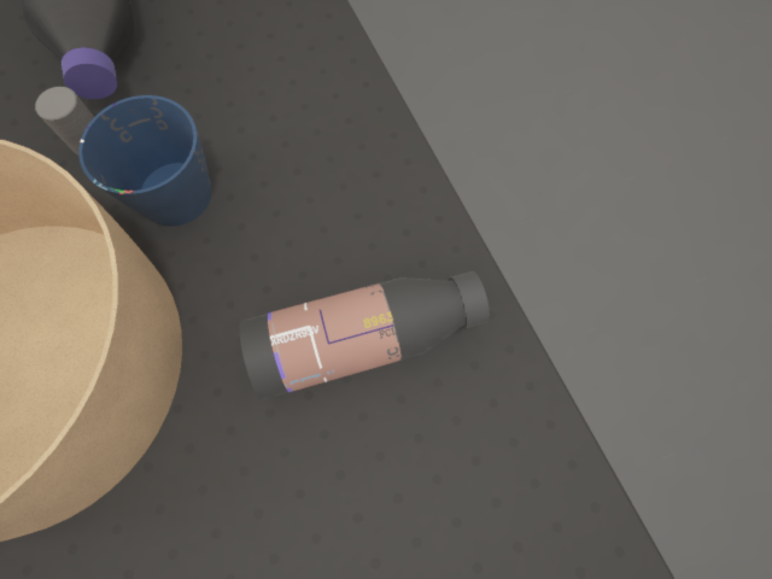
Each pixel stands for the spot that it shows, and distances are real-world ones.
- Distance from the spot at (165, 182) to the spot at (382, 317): 14 cm
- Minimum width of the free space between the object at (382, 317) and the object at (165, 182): 8 cm
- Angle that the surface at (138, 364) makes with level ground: 88 deg
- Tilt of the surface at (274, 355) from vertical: 72 deg
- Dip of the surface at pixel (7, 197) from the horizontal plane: 87 deg
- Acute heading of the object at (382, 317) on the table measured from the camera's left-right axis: 16 deg
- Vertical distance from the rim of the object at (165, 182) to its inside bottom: 5 cm
